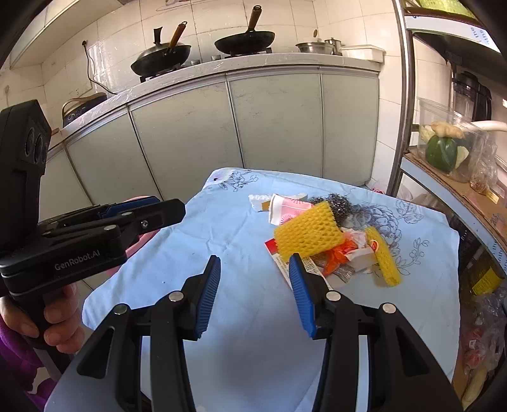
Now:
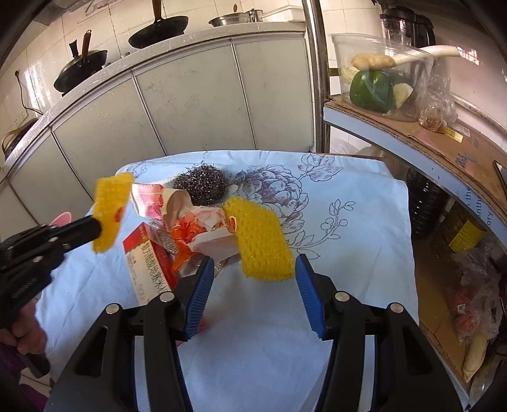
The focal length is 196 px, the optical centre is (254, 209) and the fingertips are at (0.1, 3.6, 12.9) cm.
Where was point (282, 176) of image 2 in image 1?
[386, 214]
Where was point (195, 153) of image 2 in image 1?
[307, 177]
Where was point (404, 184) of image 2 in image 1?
[457, 234]
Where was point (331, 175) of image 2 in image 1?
[417, 220]
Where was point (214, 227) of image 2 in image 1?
[364, 246]
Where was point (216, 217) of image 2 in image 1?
[364, 238]
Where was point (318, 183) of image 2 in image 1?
[408, 224]
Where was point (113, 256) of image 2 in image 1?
[236, 255]
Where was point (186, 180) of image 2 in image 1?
[332, 205]
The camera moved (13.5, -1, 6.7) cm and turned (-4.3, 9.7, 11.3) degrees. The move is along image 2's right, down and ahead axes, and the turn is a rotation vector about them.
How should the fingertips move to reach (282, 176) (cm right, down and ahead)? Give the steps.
Match in image 1: (386, 214)
Lens distortion: too large to triangulate
Estimated depth ≈ 23.9 cm
Right of the camera = (x − centre x) × depth / focal length = (282 − 254) × 23.9 / 196 = 3.4 cm
Down from the camera = (y − centre y) × depth / focal length = (176 − 209) × 23.9 / 196 = -4.0 cm
From the fingertips = (right, down, depth) − fingertips = (3.4, -4.0, 23.9) − (0.1, 3.6, 12.9) = (3.3, -7.6, 11.0) cm
Between the fingers? no
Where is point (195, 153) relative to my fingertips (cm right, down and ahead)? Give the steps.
Match in image 1: (307, 177)
Lens distortion: too large to triangulate
Estimated depth ≈ 32.9 cm
Right of the camera ≈ -10.4 cm
Down from the camera ≈ -9.9 cm
From the fingertips = (right, down, depth) − fingertips = (-10.4, -9.9, 32.9) − (0.1, 3.6, 12.9) = (-10.5, -13.5, 20.0) cm
Between the fingers? no
